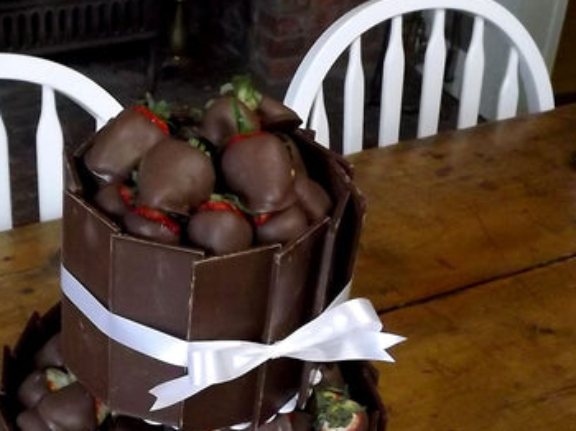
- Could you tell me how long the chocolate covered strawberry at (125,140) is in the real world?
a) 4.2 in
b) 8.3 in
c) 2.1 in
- c
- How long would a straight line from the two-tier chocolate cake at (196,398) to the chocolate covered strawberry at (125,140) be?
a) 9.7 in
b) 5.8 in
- b
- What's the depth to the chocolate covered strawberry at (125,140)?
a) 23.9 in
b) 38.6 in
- b
